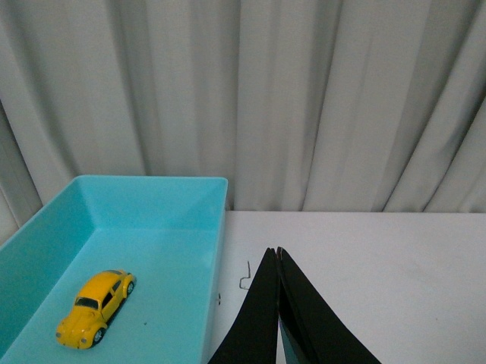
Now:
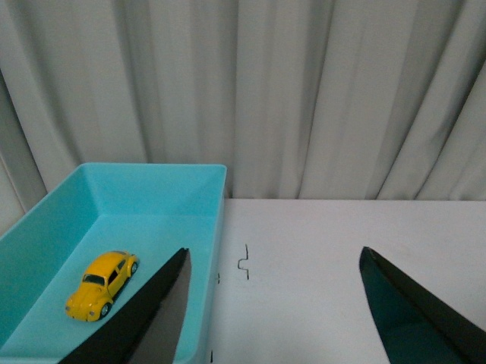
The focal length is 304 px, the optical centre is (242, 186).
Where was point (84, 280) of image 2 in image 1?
[77, 303]
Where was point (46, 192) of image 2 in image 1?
[40, 206]
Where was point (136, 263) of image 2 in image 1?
[132, 283]
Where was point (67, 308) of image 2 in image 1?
[57, 334]
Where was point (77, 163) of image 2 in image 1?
[72, 175]
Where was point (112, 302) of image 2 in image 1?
[106, 327]
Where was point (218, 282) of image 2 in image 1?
[218, 303]
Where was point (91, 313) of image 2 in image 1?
[83, 340]
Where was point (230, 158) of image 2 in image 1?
[231, 170]
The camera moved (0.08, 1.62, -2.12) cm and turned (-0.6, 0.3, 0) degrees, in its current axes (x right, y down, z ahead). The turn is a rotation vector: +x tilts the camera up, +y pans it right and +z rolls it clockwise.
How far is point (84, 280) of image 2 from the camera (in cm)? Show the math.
Same point in image 1: (77, 303)
Lens distortion: small
Without the rotation = (77, 303) rotated by (0.6, -0.3, 0) degrees = (76, 300)
Disparity in y = 300 - 280 = 20 px
Pixels from centre = 300 - 186 = 114 px
Depth = (focal length * move down - pixels from centre * move ahead) / disparity = (304 * 1.62 - 114 * (-2.12)) / 20 = (492.48 - (-241.68)) / 20 = 734.16 / 20 = 36.7 cm
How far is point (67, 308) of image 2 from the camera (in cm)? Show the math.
Same point in image 1: (57, 334)
Lens distortion: small
Without the rotation = (57, 334) rotated by (0.6, -0.3, 0) degrees = (56, 331)
Disparity in y = 331 - 308 = 23 px
Pixels from centre = 331 - 186 = 145 px
Depth = (focal length * move down - pixels from centre * move ahead) / disparity = (304 * 1.62 - 145 * (-2.12)) / 23 = (492.48 - (-307.4)) / 23 = 799.88 / 23 = 34.8 cm
